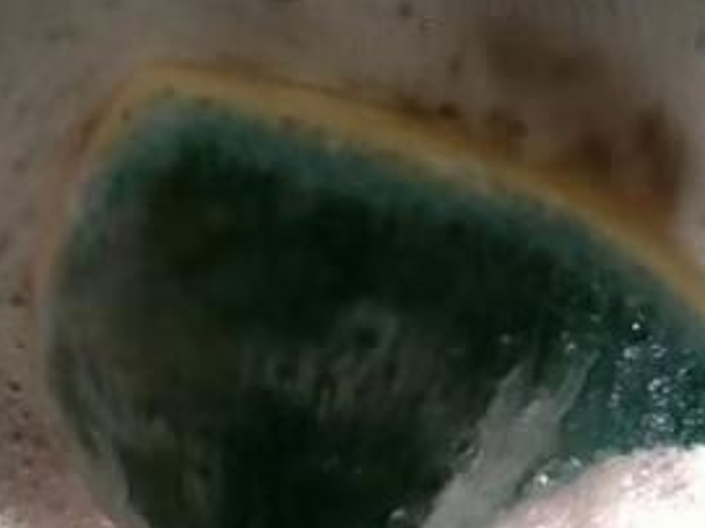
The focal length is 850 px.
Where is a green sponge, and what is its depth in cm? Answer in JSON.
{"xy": [321, 269], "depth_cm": 6.9}
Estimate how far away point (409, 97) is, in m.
0.072
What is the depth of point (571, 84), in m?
0.072
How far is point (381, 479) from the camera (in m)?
0.072
